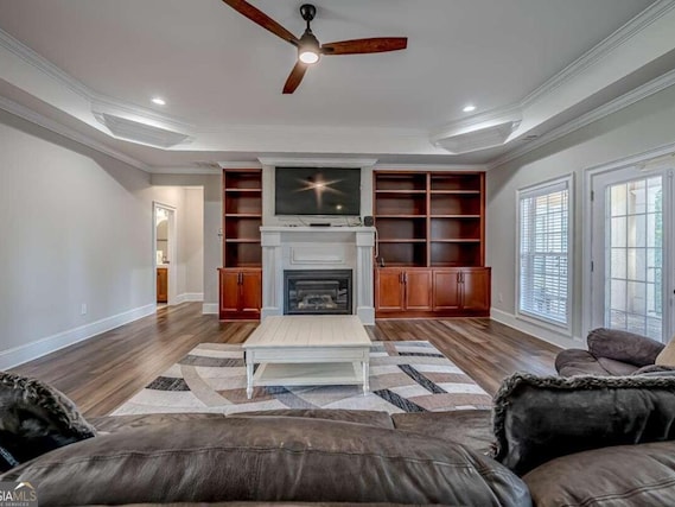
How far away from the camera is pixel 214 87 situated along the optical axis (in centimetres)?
350

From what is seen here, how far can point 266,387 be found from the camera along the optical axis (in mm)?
2724

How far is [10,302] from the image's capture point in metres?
3.28

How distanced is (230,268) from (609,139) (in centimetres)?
507

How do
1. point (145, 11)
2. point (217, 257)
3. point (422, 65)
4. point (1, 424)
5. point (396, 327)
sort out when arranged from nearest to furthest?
1. point (1, 424)
2. point (145, 11)
3. point (422, 65)
4. point (396, 327)
5. point (217, 257)

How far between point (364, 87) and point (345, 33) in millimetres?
856

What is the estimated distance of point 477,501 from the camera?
0.51m

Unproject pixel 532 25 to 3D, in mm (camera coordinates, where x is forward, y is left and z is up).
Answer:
(2515, -1485, 1739)

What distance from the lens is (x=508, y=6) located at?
2323 mm

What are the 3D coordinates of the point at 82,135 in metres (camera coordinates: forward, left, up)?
(4.11, 3.13, 1.44)

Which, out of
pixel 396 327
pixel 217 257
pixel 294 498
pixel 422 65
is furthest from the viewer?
pixel 217 257

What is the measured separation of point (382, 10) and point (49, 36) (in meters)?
2.65

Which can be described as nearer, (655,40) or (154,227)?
(655,40)

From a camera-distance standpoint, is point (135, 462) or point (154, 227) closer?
point (135, 462)

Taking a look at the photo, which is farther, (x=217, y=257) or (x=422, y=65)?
(x=217, y=257)

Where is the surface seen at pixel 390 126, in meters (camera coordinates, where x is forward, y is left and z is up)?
(4.65, -0.75, 1.78)

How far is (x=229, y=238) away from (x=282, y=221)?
1.16 metres

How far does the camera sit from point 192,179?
231 inches

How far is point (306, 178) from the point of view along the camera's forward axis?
522 cm

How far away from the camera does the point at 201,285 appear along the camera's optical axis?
24.5ft

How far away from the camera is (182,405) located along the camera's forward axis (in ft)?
8.03

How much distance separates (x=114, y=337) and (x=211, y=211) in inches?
99.5

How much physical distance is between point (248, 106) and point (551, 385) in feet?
13.5
